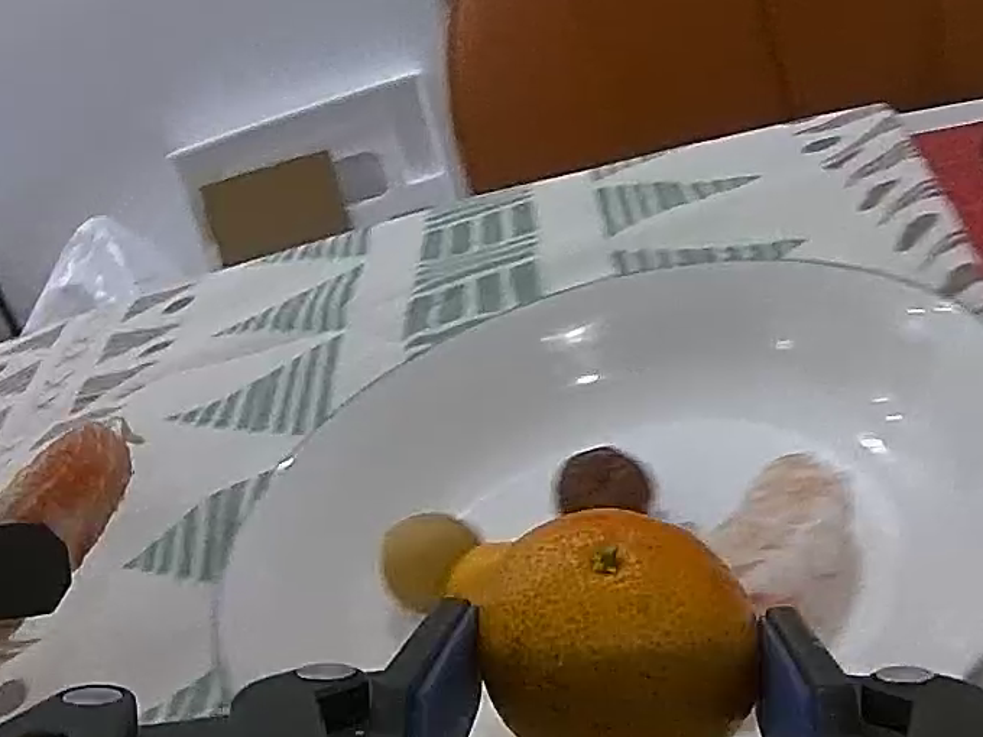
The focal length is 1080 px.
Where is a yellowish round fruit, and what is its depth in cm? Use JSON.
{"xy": [419, 545], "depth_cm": 27.1}
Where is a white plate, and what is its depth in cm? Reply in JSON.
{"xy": [724, 369], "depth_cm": 31.8}
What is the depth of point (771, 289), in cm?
31.8
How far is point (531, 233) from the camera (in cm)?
48.8
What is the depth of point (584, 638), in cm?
12.1
